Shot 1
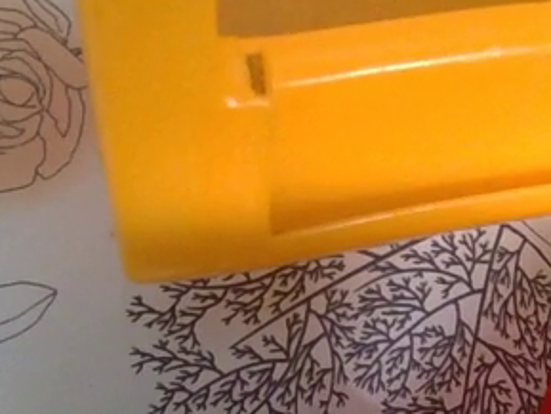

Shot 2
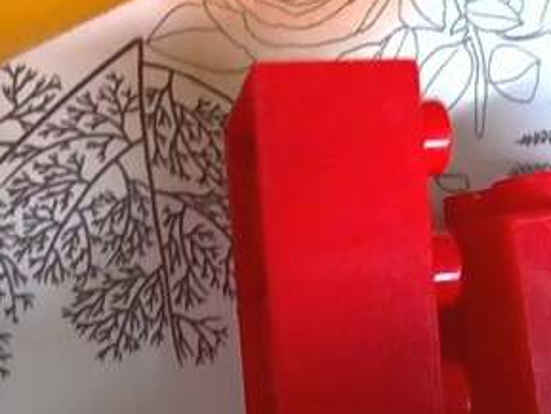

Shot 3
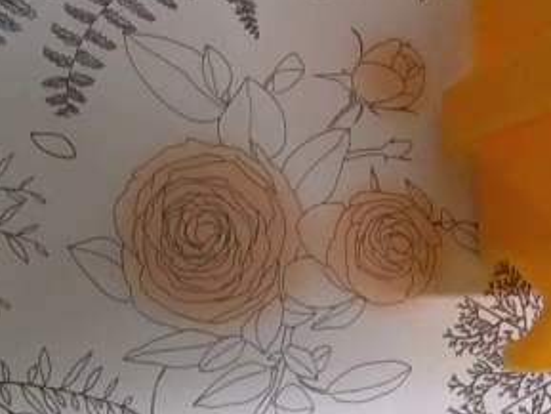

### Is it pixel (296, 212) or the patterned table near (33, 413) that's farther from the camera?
pixel (296, 212)

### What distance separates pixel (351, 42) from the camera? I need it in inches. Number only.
7

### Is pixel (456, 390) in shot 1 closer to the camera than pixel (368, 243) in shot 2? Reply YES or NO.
NO

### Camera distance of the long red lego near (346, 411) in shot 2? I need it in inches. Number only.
3

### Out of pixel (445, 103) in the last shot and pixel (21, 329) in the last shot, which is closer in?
pixel (21, 329) in the last shot

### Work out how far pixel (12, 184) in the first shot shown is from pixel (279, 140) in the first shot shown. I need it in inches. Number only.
2

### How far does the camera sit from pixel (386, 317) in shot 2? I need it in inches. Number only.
3

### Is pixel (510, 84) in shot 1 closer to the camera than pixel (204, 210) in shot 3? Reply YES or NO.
YES

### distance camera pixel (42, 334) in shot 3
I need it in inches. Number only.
6

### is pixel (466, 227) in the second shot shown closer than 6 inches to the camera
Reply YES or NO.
YES

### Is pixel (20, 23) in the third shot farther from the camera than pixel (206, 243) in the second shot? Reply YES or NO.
YES

